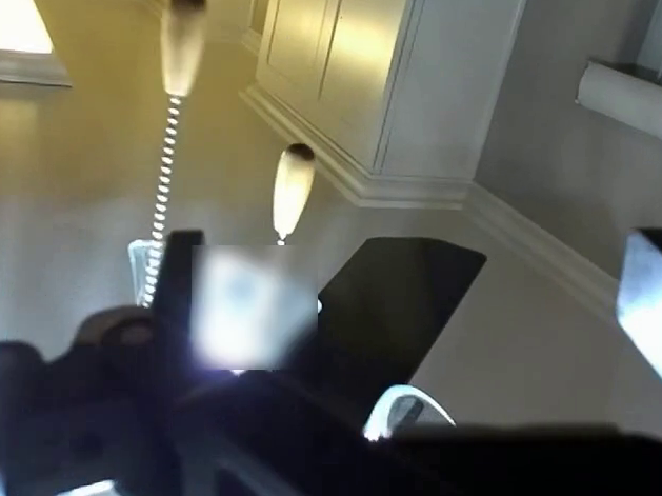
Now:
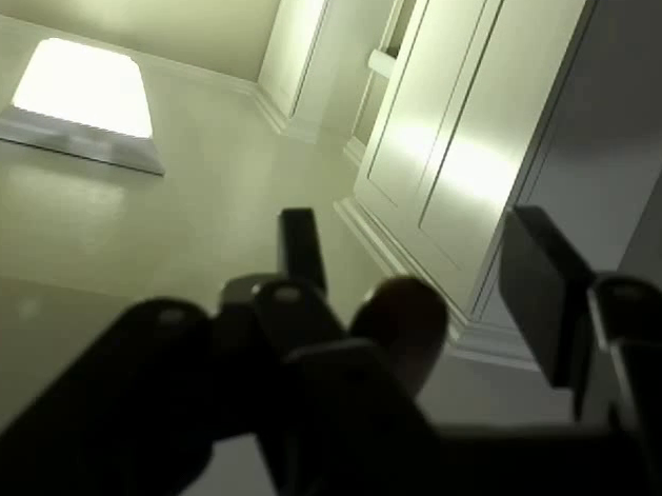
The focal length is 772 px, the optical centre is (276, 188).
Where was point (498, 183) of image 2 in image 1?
[382, 48]
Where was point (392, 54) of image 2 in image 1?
out of view
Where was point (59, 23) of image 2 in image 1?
out of view
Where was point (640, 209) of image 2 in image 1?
[507, 53]
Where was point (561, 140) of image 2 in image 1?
[432, 0]
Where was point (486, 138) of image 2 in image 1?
[367, 8]
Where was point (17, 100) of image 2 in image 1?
out of view
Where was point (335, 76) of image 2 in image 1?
out of view
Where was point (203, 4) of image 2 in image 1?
out of view
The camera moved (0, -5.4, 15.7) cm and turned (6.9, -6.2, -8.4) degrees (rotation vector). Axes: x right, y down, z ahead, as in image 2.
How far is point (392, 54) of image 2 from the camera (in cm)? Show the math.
Same point in image 1: out of view, so can't triangulate
Depth ≈ 346.0 cm
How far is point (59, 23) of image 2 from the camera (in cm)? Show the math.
Same point in image 1: out of view, so can't triangulate
Depth ≈ 389.2 cm
